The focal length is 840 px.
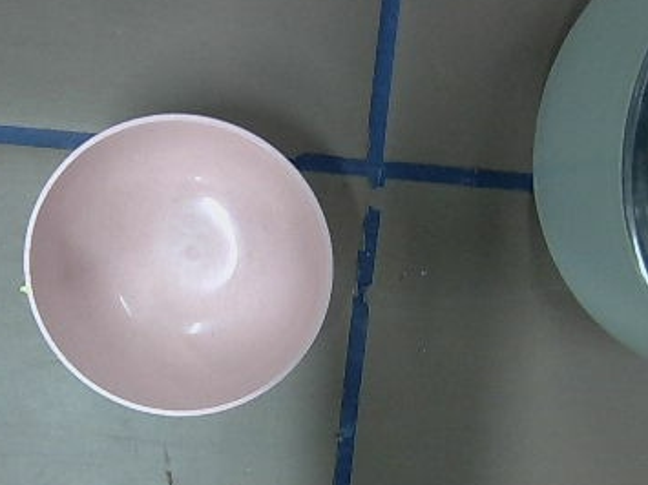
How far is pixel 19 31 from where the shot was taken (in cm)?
45.4

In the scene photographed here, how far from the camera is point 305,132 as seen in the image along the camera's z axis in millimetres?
470

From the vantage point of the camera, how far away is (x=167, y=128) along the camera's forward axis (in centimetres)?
40.6

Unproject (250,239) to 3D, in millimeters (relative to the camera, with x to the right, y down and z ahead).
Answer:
(-40, -1, 461)

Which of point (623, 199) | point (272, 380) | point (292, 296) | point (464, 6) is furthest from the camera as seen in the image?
point (464, 6)

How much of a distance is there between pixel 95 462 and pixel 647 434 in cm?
32.7

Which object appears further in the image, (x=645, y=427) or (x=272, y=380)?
(x=645, y=427)

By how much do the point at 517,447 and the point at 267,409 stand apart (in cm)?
15.0

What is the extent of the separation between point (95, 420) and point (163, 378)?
0.077 m

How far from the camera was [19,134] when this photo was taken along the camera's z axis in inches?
18.13

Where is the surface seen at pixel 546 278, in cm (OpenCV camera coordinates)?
(12.7, 2.1, 48.9)

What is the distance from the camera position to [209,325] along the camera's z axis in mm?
465

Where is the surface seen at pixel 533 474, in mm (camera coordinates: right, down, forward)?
(125, 139, 503)

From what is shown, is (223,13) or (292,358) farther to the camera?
(223,13)

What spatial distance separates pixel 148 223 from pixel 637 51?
25.5 cm

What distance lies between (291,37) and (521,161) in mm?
145

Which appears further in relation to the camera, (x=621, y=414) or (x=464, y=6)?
(x=621, y=414)

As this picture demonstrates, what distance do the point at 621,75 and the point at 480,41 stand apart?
119 millimetres

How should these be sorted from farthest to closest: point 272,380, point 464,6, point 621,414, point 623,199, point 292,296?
point 621,414, point 464,6, point 292,296, point 272,380, point 623,199

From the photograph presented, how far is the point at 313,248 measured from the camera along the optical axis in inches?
16.56

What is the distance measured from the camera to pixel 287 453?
49.2cm

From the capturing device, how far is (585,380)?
49.8cm

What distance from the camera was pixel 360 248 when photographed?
0.479 meters
